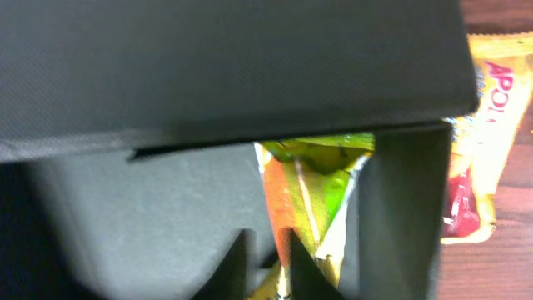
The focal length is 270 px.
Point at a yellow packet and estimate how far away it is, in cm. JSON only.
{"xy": [485, 129], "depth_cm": 11.7}
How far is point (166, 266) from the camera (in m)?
0.175
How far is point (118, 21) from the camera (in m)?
0.073
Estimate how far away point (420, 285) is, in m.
0.079
